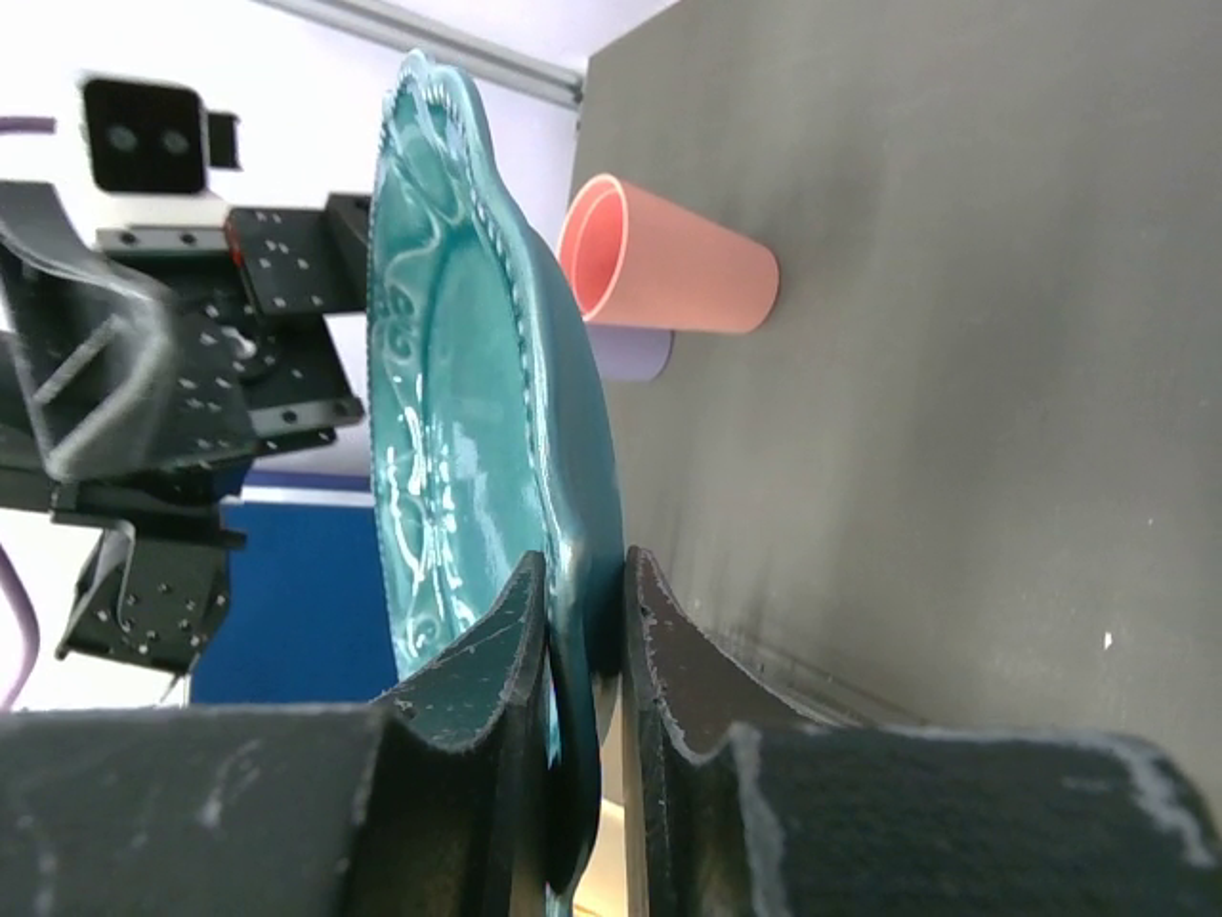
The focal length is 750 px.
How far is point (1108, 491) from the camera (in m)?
0.31
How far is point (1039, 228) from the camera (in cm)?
34.0
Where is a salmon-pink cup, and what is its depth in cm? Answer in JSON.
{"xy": [646, 262], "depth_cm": 42.5}
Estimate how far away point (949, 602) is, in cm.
36.7
